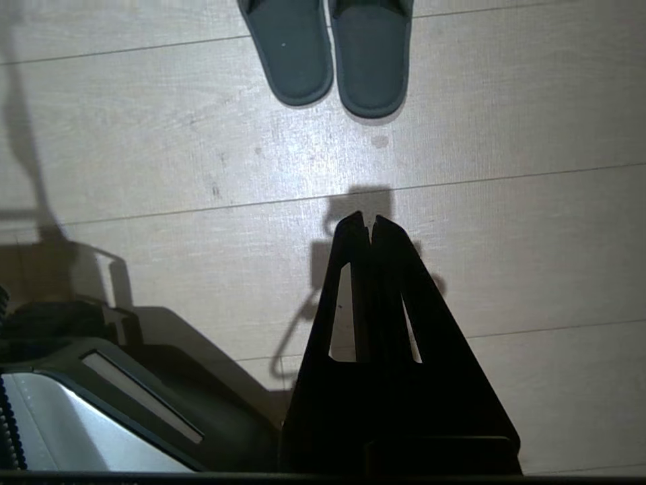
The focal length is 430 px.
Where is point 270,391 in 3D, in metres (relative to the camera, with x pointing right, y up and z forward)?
(-0.067, -0.194, 0.568)

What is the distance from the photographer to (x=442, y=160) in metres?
0.523

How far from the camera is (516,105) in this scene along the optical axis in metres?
0.512

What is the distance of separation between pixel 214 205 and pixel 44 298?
25.4 cm

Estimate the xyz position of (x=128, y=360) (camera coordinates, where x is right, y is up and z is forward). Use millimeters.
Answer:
(-171, -103, 386)

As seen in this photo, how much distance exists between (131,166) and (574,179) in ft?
1.778

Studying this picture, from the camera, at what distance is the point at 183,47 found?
51.8 centimetres

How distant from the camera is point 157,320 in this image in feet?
1.846

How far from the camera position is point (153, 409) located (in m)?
0.355

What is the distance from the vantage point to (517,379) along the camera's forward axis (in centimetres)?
55.2

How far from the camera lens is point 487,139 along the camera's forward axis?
1.699 ft

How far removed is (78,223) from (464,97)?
0.498 m

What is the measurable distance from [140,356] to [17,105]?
1.124 ft

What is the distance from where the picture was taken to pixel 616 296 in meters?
0.536

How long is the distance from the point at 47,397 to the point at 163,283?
0.818ft

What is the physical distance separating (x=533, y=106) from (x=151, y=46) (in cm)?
46.0

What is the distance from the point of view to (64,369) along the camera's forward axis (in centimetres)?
32.1

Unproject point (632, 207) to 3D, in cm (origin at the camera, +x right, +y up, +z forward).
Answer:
(38.4, 4.3, 52.2)
